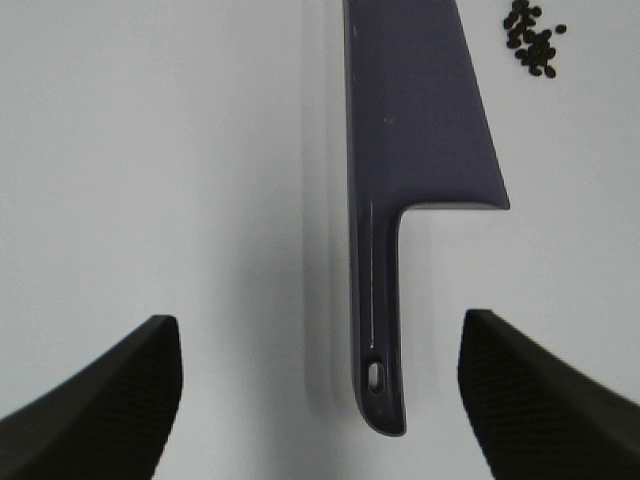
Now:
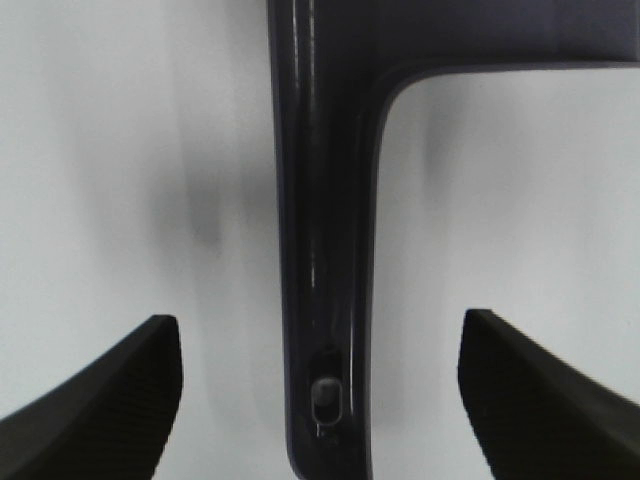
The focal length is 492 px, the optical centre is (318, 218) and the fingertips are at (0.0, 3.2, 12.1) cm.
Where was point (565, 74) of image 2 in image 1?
[468, 214]
